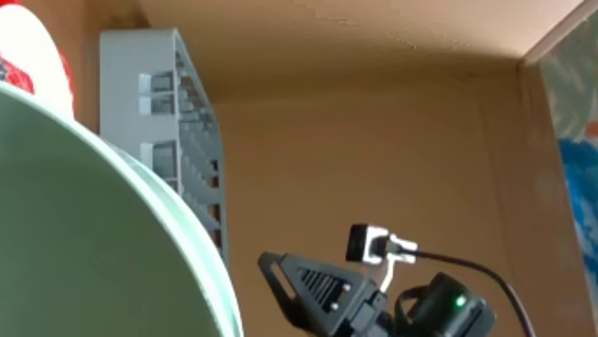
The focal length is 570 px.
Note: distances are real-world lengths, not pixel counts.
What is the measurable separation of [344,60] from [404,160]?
0.836 feet

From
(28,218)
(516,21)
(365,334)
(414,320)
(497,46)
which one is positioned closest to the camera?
(28,218)

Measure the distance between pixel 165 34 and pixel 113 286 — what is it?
66.6 cm

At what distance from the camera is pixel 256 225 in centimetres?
116.5

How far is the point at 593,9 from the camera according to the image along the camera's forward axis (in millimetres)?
962

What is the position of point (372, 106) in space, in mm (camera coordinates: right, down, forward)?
(149, -129, 1199)

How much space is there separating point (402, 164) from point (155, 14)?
58.9 cm

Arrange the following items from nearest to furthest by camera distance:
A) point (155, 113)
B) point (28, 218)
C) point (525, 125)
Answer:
point (28, 218) < point (155, 113) < point (525, 125)

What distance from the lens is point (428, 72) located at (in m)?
1.156

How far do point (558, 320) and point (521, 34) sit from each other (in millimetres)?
527

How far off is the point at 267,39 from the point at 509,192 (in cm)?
56.8

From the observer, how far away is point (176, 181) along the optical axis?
702mm

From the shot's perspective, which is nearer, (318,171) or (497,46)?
(497,46)

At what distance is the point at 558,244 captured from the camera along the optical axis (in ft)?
3.678

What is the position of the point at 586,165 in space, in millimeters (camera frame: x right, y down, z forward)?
(1250, -11, 2599)

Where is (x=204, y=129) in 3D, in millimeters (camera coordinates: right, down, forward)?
(-163, -67, 965)

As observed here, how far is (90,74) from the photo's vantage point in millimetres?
691

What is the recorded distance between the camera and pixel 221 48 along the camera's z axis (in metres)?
0.950

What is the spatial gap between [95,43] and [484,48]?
2.317 ft

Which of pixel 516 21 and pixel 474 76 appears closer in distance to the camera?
pixel 516 21

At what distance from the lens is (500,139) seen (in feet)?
3.849

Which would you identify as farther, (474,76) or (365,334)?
(474,76)

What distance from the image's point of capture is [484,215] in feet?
3.761
